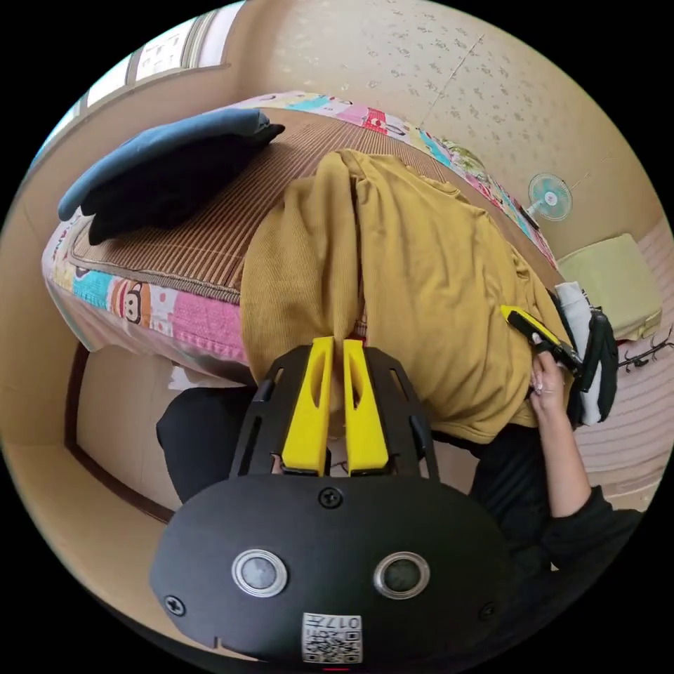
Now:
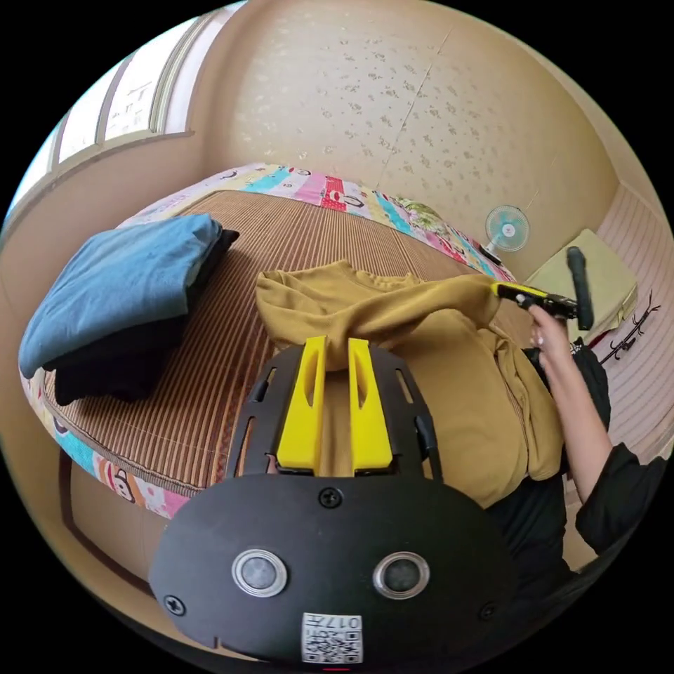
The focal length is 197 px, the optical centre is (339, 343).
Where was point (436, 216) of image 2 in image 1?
[479, 163]
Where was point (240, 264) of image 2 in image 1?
[282, 151]
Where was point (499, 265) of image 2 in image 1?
[537, 230]
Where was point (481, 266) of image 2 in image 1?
[518, 222]
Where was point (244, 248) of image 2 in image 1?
[287, 142]
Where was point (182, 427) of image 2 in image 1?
[213, 243]
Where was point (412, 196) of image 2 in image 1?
[456, 140]
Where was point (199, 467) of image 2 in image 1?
[220, 273]
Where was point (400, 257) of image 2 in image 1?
[436, 179]
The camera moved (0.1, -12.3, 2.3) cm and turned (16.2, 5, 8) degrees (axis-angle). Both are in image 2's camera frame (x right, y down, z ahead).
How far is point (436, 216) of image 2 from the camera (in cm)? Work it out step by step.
Match in image 1: (479, 163)
Lens distortion: too large to triangulate
Depth by eye ~ 103.4 cm
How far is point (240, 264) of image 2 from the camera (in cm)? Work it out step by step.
Match in image 1: (282, 151)
Lens distortion: too large to triangulate
Depth by eye ~ 32.8 cm
